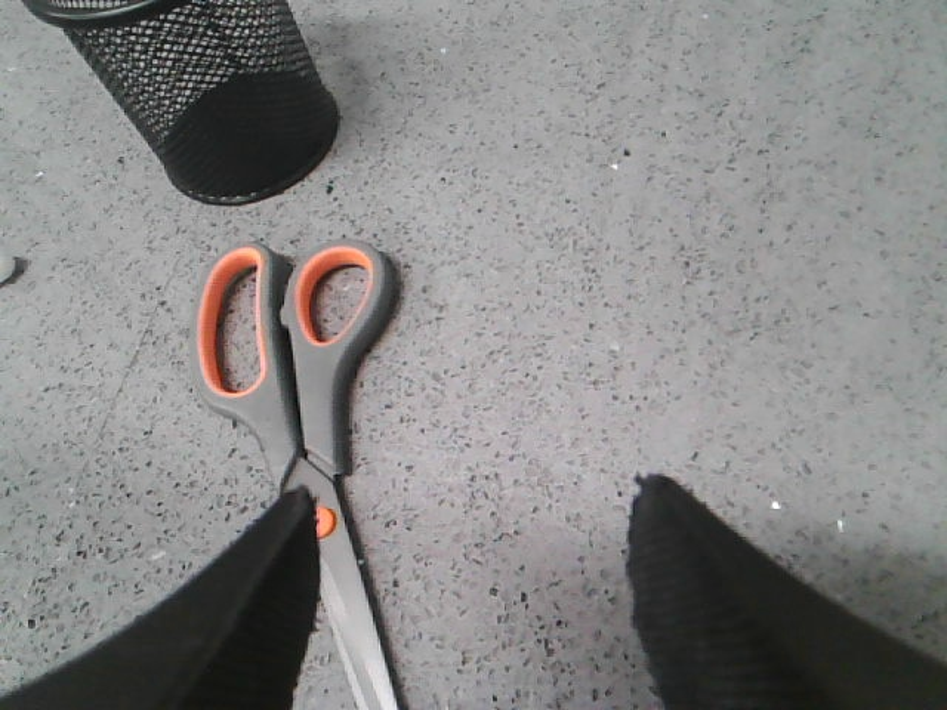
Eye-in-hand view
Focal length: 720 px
How much more forward travel do the fingers need to be level with the scissors? (in centimeters) A rough figure will do. Say it as you would aloud.
thirteen centimetres

so is the scissors left of the tool tip or what
Answer yes or no.
yes

